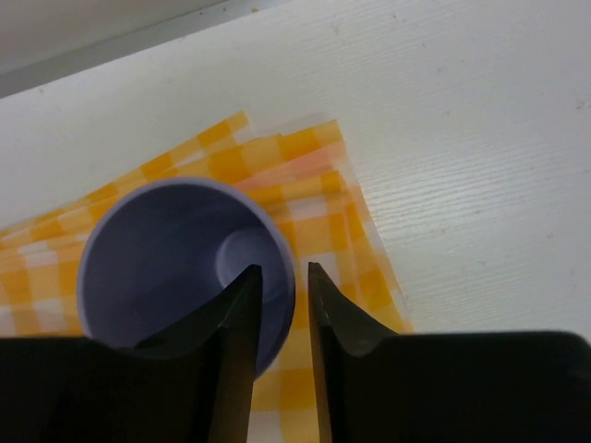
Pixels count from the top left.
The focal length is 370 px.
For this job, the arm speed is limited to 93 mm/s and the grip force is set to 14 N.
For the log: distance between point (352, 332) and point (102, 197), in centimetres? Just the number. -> 26.4
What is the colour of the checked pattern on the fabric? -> Yellow-orange and white.
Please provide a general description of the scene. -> A purplish-grey cup, seen from above with its open mouth visible, rests on yellow-orange checked fabric spread over a pale surface. The dark fingers of a gripper extend into the lower part of the view, with one overlapping the rim of the cup.
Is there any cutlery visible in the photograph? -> No, there is none.
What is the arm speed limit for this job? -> The arm speed limit is 93 mm/s.
